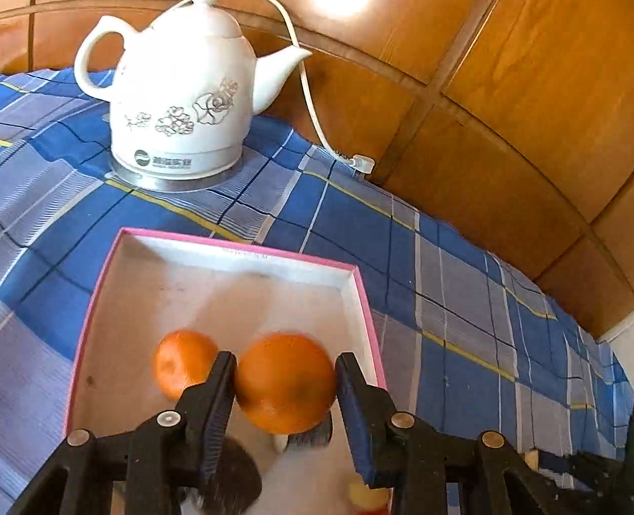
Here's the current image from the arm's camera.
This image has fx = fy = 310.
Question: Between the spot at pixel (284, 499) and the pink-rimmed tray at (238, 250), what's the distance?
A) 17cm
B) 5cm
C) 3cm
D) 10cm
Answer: A

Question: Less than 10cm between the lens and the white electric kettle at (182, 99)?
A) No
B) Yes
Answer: A

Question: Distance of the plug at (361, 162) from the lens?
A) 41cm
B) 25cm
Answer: A

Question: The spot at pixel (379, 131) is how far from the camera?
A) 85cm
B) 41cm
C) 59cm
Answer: B

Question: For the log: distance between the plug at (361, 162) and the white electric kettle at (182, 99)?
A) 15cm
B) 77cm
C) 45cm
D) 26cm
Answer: D

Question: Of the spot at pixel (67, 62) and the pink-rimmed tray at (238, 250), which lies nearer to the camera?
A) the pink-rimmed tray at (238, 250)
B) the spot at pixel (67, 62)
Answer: A

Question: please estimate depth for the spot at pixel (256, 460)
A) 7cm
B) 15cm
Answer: B

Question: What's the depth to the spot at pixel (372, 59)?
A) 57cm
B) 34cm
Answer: B

